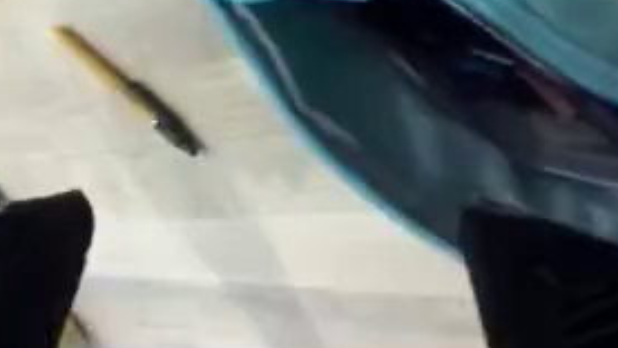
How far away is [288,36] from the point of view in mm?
262

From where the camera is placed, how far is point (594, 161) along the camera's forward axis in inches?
9.77

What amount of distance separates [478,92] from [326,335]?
241 mm

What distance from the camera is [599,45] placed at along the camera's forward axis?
0.613 feet

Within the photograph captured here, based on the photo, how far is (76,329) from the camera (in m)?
0.72

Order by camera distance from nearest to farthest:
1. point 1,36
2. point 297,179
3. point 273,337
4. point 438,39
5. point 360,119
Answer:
1. point 360,119
2. point 438,39
3. point 297,179
4. point 273,337
5. point 1,36

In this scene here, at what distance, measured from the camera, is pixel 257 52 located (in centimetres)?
25.7

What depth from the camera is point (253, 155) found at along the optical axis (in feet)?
1.47

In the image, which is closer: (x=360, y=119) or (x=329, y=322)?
(x=360, y=119)

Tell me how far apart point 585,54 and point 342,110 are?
8.5 cm

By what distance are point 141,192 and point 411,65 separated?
0.32 metres

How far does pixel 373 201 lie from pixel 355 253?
0.18m

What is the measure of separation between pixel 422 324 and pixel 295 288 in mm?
92

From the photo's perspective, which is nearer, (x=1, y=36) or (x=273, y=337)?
(x=273, y=337)

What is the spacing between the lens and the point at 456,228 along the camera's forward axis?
0.796ft

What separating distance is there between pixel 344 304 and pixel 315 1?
219 millimetres

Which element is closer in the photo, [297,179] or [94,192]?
[297,179]

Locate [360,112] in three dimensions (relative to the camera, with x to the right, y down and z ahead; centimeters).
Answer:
(1.6, -1.9, 25.6)

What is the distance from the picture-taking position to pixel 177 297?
581 mm

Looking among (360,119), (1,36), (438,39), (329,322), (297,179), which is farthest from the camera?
(1,36)

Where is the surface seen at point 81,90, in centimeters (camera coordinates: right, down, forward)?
(-15.6, -5.7, 55.1)

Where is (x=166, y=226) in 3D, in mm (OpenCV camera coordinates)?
(-97, 36, 551)

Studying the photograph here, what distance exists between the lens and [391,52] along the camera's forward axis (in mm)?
272
